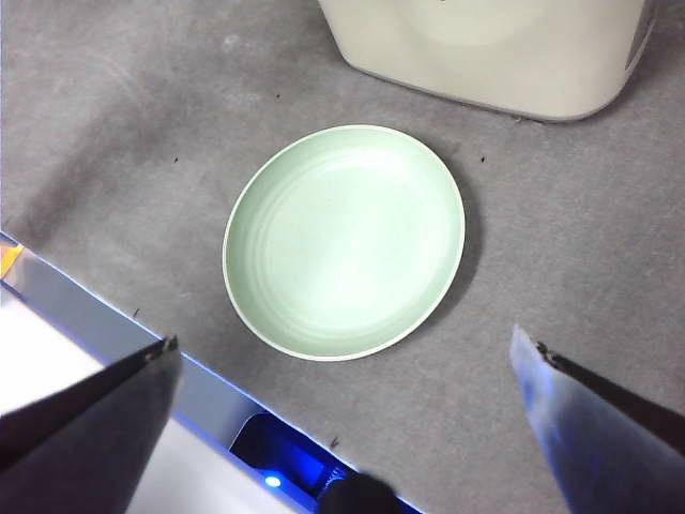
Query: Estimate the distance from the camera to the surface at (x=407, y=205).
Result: 0.380 m.
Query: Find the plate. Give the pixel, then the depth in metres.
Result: (x=345, y=240), 0.392 m
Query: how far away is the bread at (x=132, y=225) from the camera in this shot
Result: I'd need a view that shows the bread, and this one doesn't.
